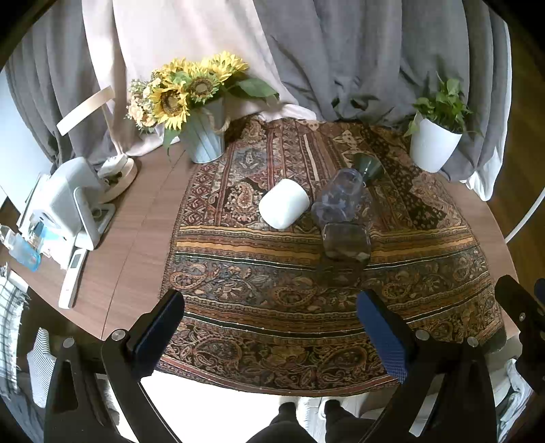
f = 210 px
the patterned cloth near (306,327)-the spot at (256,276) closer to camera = the patterned cloth near (306,327)
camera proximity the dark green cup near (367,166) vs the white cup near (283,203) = the white cup
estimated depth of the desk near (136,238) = 37.7 cm
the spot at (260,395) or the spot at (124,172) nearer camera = the spot at (260,395)
